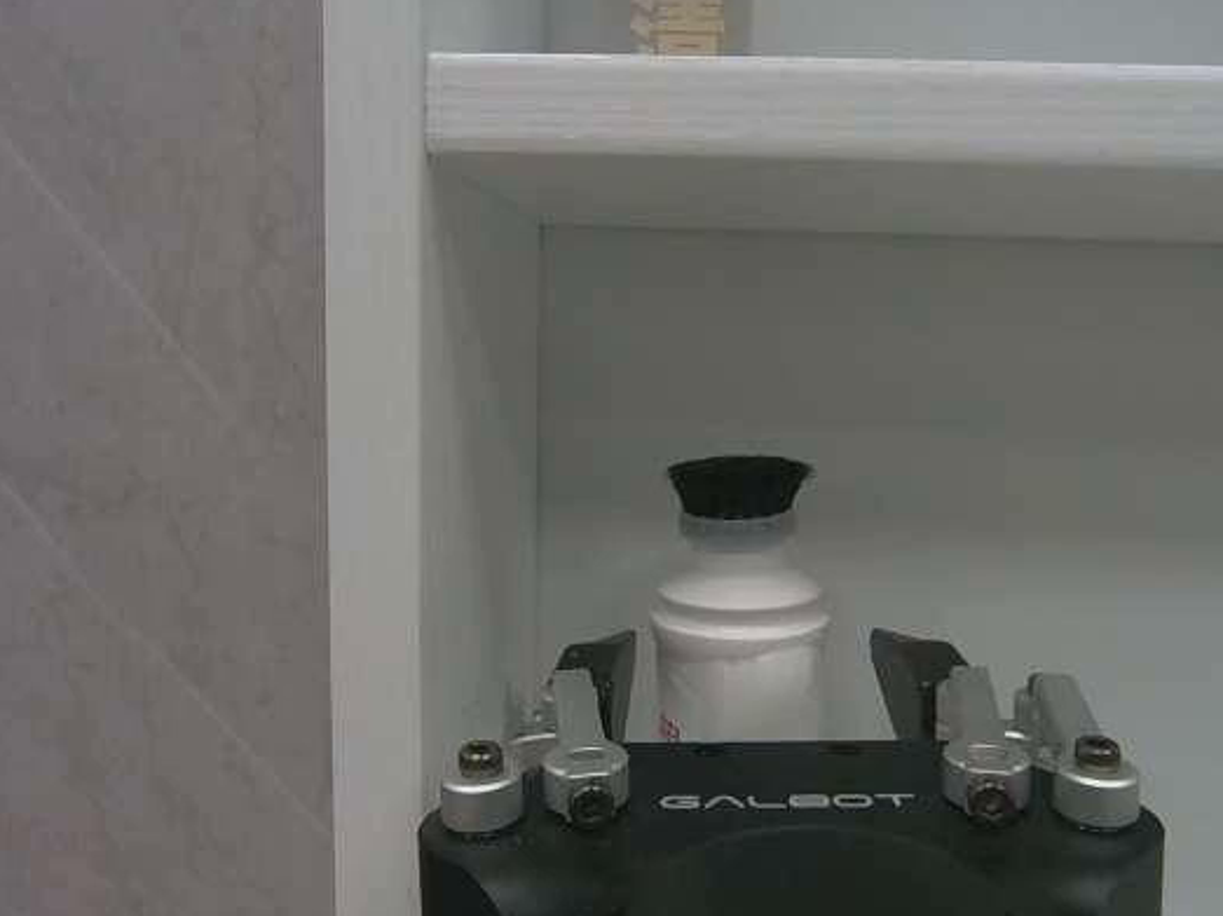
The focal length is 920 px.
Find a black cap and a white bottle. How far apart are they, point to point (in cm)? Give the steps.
Black cap: pixel (755, 486), depth ≈ 19.6 cm
White bottle: pixel (739, 624), depth ≈ 19.4 cm
Difference across the image ≈ 2.9 cm
Depth difference = 19.6 − 19.4 = 0.2 cm
Total distance = √(difference across the image² + depth difference²) = √(2.9² + 0.2²) = 2.9 cm
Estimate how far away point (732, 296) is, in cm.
25.4
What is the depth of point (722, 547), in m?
0.197
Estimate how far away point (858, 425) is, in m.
0.256
